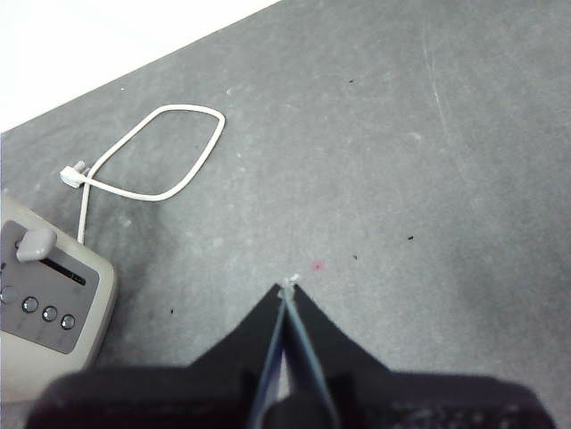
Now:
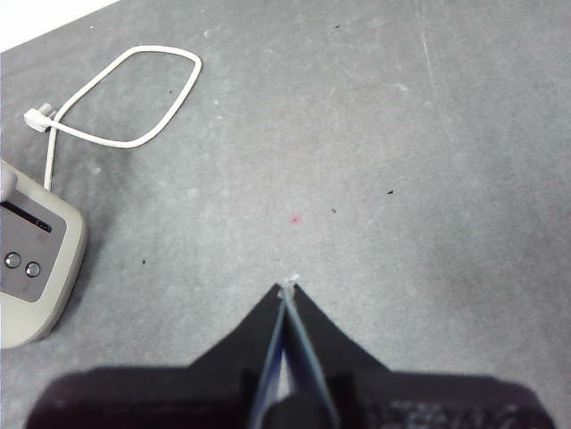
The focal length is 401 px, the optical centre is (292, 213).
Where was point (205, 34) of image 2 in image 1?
[228, 92]
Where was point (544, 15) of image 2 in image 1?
[551, 62]
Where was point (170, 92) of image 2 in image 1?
[196, 147]
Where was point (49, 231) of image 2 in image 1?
[83, 283]
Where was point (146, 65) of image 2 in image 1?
[174, 123]
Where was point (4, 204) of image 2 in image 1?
[44, 261]
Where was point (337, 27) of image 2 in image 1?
[351, 81]
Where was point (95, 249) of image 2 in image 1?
[125, 299]
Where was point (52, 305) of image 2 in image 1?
[84, 356]
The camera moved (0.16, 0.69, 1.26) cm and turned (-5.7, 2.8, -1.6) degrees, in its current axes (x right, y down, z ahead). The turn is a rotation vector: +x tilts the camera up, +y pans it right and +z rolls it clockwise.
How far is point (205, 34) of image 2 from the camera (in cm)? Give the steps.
Match in image 1: (228, 92)
Lens distortion: small
With the camera's turn undone = (228, 92) rotated by (5.7, -2.8, 1.6) degrees = (209, 43)
Disparity in y = 43 - 34 = 9 px, too small to triangulate
Depth by eye ~ 55.7 cm
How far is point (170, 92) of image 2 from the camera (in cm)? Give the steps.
Match in image 1: (196, 147)
Lens distortion: small
With the camera's turn undone = (196, 147) rotated by (5.7, -2.8, 1.6) degrees = (175, 101)
Disparity in y = 101 - 92 = 9 px, too small to triangulate
Depth by eye ~ 51.6 cm
